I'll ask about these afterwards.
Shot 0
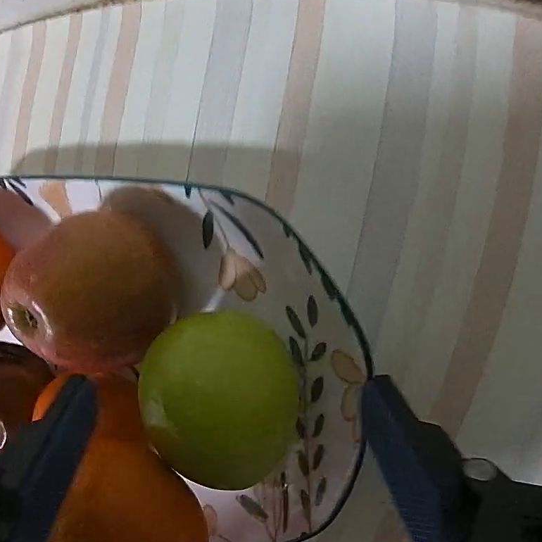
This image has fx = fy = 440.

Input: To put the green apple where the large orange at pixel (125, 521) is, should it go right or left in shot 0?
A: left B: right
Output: A: left
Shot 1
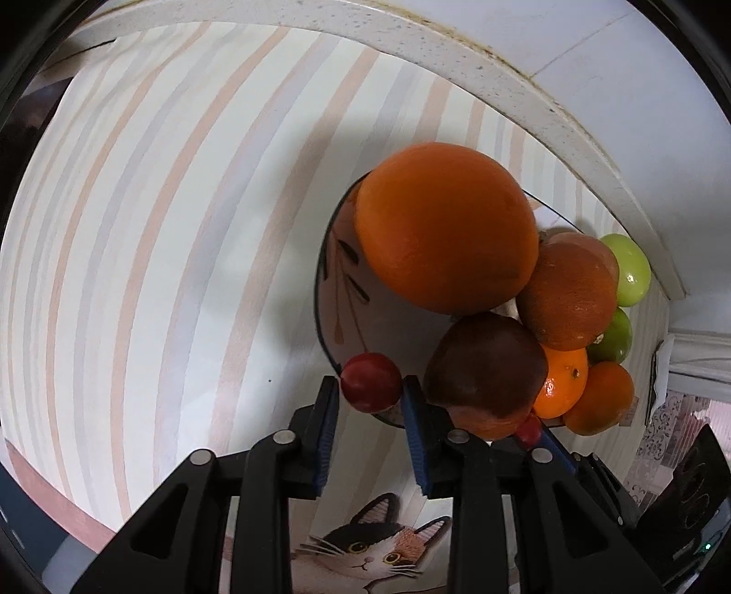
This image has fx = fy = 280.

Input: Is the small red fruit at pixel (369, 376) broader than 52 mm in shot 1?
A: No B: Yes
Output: A: No
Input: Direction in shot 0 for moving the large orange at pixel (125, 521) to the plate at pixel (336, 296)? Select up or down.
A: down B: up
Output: B: up
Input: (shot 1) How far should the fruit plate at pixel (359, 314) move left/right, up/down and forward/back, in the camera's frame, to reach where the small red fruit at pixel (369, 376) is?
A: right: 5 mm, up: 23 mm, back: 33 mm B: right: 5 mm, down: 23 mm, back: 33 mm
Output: B: right: 5 mm, down: 23 mm, back: 33 mm
